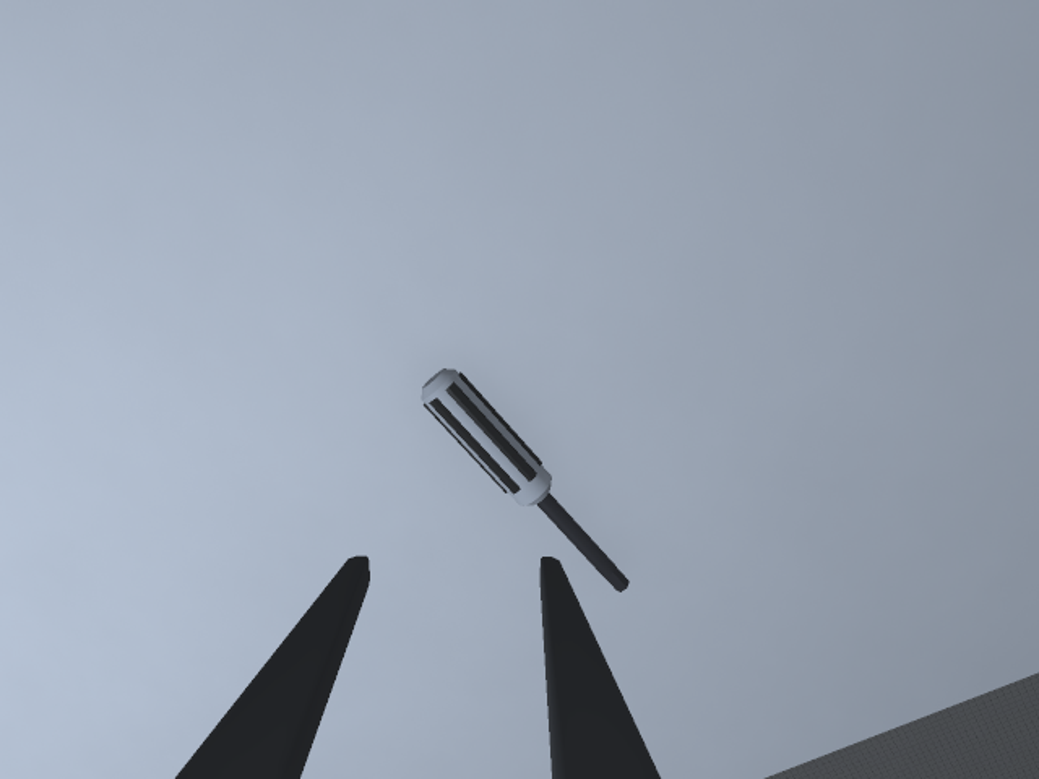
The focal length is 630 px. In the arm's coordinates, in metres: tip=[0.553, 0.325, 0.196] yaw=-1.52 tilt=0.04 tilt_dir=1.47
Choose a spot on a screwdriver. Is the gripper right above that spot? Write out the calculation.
Screwdriver: pixel (507, 460)
Spot straight below the gripper: (502, 357)
Error right in the image: about 0.002 m
Error up in the image: about -0.034 m
Image right, in the arm's axes = (cos(yaw), sin(yaw)) = (cos(-1.52), sin(-1.52)) = (0.051, -0.999)
Image up, in the arm's axes = (-sin(yaw), cos(yaw)) = (0.999, 0.051)
Move = error right * image right + error up * image up = 0.002 * (0.051, -0.999) + (-0.034) * (0.999, 0.051) = (-0.034, -0.004) m
Goal = tip + move = (0.553, 0.325) + (-0.034, -0.004) = (0.519, 0.321) m
Length of the move = sqrt((-0.034)^2 + (-0.004)^2) = 0.034 m
Lined up (within 0.02 m)? 0.034 >= 0.02, so no
